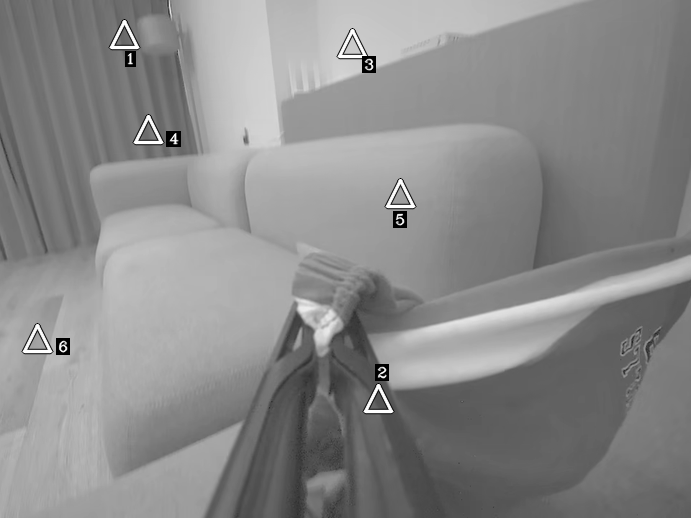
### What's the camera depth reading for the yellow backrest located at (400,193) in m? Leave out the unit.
0.737

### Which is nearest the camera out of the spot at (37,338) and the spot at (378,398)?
spot at (378,398)

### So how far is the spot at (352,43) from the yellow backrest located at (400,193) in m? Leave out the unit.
1.205

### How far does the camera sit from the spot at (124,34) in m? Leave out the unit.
2.826

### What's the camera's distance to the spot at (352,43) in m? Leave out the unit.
1.605

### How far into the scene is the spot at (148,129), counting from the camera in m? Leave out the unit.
3.058

